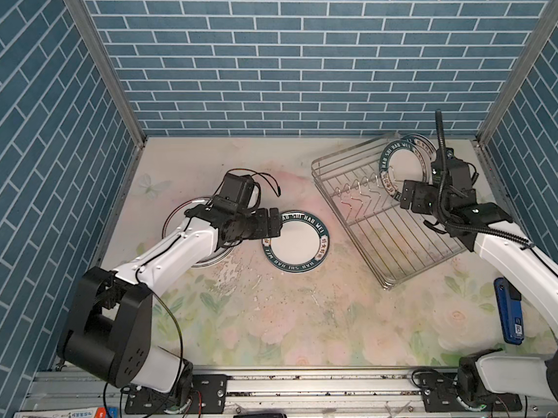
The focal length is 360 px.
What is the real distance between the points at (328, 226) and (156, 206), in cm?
51.6
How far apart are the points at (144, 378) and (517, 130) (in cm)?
113.7
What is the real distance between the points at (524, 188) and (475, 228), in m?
0.62
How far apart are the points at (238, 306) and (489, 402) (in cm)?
55.4
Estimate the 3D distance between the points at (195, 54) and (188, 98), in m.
0.17
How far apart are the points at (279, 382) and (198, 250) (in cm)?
40.4
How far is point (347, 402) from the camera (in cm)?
74.8
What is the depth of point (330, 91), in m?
1.12
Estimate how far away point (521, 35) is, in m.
0.99
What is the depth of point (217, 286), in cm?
89.9
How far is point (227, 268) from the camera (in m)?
0.94
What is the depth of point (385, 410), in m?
0.74
